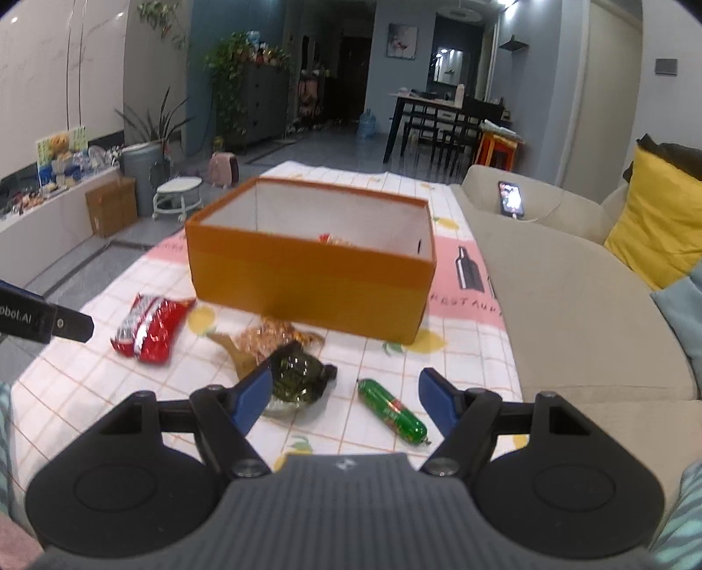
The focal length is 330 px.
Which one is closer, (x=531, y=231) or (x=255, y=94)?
(x=531, y=231)

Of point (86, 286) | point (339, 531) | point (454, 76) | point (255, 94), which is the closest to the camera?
point (339, 531)

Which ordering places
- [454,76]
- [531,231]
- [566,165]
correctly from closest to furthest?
[531,231]
[566,165]
[454,76]

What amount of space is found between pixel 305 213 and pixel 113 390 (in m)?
0.399

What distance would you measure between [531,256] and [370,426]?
57.4cm

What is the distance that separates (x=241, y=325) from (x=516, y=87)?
3.500 m

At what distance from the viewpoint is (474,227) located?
765 mm

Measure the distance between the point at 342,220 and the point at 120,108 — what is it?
2061 mm

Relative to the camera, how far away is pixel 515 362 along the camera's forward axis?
15.37 inches

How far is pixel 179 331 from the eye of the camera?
362mm

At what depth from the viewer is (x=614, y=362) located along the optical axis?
38.6 cm

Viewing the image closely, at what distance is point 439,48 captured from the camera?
12.658 ft

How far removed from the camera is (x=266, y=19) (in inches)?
109.55

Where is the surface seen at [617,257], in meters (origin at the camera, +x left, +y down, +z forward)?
(-0.830, -0.119, 0.754)

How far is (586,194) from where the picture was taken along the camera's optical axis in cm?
207.4

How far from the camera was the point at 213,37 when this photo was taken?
6.789 ft

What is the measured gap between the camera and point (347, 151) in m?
3.405

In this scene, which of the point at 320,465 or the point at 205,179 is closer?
the point at 320,465

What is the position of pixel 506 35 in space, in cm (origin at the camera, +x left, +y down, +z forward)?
(-185.0, -302.4, 257.5)

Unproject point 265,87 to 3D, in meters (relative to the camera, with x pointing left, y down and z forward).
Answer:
(0.867, -2.187, 2.885)

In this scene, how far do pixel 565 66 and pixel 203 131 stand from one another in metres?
3.103

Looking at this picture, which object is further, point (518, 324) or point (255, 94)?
point (255, 94)

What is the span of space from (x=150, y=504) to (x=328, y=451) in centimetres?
24.7
